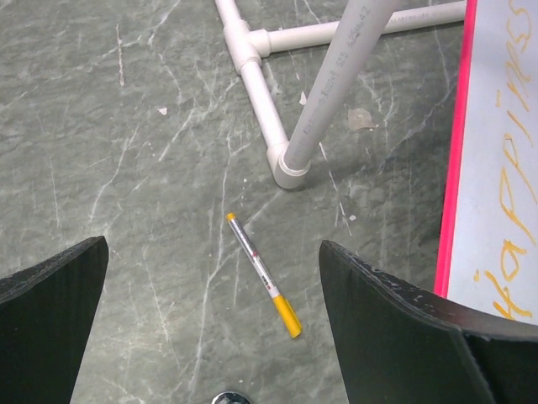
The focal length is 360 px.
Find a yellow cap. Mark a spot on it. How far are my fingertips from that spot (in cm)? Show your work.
Where the fingertips would meet: at (212, 247), depth ≈ 14.9 cm
Yellow cap: at (282, 303), depth ≈ 36.3 cm
Forward = object depth - fingertip depth = 36.3 - 14.9 = 21.4 cm
Right of the fingertips ≈ 6.0 cm
Down from the fingertips ≈ 8.2 cm
Distance = √(forward² + right² + down²) = √(21.4² + 6.0² + 8.2²) = 23.7 cm
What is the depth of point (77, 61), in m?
0.473
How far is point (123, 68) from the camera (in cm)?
47.1
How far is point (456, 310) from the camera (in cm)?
8.1
